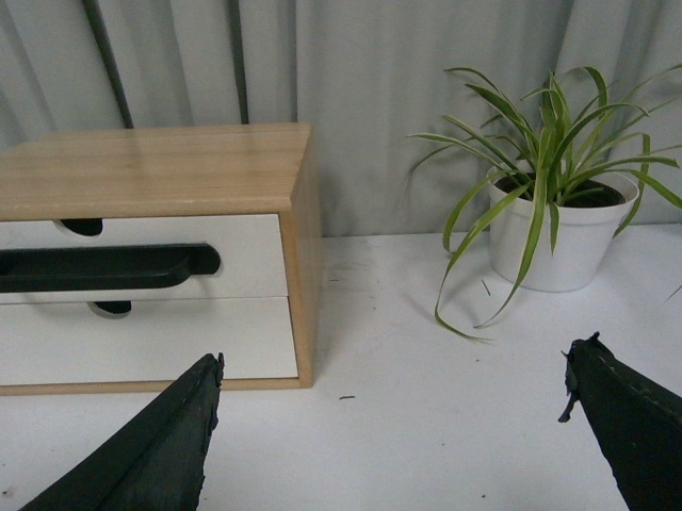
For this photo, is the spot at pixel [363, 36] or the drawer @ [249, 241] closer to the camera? Weighing the spot at pixel [363, 36] against the drawer @ [249, 241] for camera distance, the nearer is the drawer @ [249, 241].
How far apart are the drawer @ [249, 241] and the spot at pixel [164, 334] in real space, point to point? From the drawer @ [249, 241] to the spot at pixel [164, 334] it is 13.8 cm.
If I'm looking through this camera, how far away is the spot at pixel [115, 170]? The camera is separated from the spot at pixel [115, 170] by 40.6 cm.
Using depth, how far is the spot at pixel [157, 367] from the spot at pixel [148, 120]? The distance separating the spot at pixel [157, 367] and the spot at pixel [148, 120] is roughly 35.7 cm.
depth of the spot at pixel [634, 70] In camera coordinates, the spot at pixel [634, 70] has a depth of 58.1 cm.
